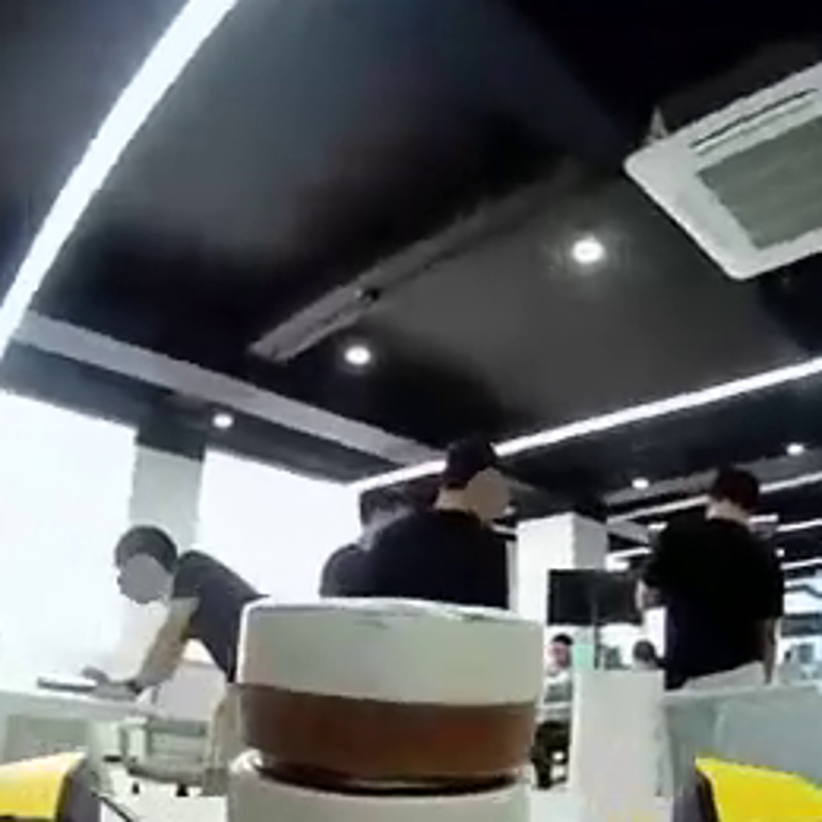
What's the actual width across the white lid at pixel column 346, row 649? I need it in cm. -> about 1.7 cm
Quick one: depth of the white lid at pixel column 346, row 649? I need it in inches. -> about 4.3 in
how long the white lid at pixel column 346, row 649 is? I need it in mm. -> about 56 mm
